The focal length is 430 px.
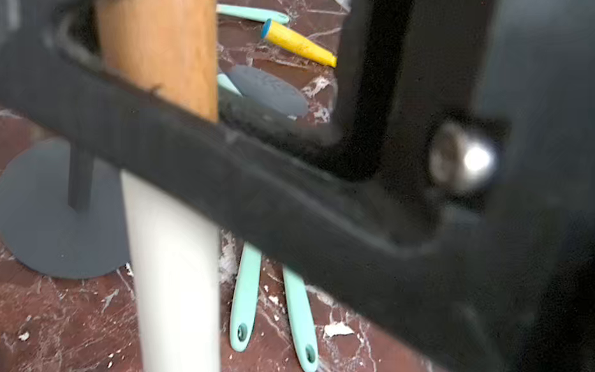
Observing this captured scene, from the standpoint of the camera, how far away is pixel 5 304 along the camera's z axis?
0.281 metres

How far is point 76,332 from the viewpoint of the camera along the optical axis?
295 mm

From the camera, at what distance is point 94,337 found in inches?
11.80

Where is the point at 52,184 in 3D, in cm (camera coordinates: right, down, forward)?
(-21.7, -0.1, 34.4)

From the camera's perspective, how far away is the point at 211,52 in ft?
0.203

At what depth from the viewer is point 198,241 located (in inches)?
2.72

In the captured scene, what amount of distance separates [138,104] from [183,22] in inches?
0.49

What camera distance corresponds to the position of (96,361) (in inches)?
11.51

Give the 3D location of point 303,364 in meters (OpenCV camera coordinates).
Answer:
(0.001, 0.135, 0.360)

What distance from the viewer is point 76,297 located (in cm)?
30.8

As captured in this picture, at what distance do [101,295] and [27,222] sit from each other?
8.6 cm

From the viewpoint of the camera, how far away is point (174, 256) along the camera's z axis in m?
0.068

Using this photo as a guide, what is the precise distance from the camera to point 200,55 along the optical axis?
0.060 meters

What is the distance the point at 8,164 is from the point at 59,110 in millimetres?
361

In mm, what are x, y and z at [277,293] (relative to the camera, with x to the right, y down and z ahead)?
(-22, 90, 392)

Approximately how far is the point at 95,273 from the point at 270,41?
39.6 cm

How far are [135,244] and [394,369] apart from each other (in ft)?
1.242

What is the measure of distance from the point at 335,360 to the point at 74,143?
0.364 m
